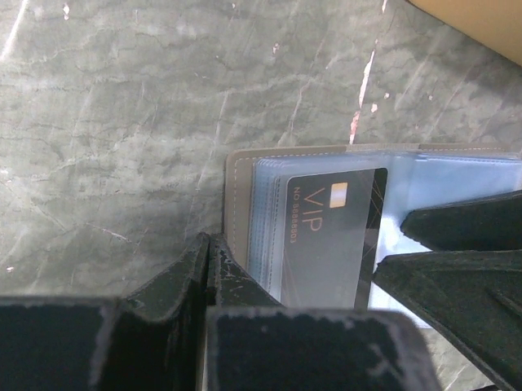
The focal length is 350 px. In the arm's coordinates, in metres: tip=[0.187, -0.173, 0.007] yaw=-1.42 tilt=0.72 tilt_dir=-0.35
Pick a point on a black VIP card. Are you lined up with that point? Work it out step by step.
Black VIP card: at (334, 201)
Where the gripper would land if lowered vertically: (207, 235)
Error right in the image ≈ 0.054 m
Error up in the image ≈ 0.014 m
Image right, in the arm's axes = (cos(yaw), sin(yaw)) = (cos(-1.42), sin(-1.42)) = (0.150, -0.989)
Image up, in the arm's axes = (-sin(yaw), cos(yaw)) = (0.989, 0.150)
Move = error right × image right + error up × image up = 0.054 × (0.150, -0.989) + 0.014 × (0.989, 0.150) = (0.022, -0.051) m
Goal = tip + move = (0.187, -0.173) + (0.022, -0.051) = (0.209, -0.224) m
Distance to move = √(0.022² + (-0.051)²) = 0.056 m
Lined up (within 0.02 m)? 0.056 ≥ 0.02, so no
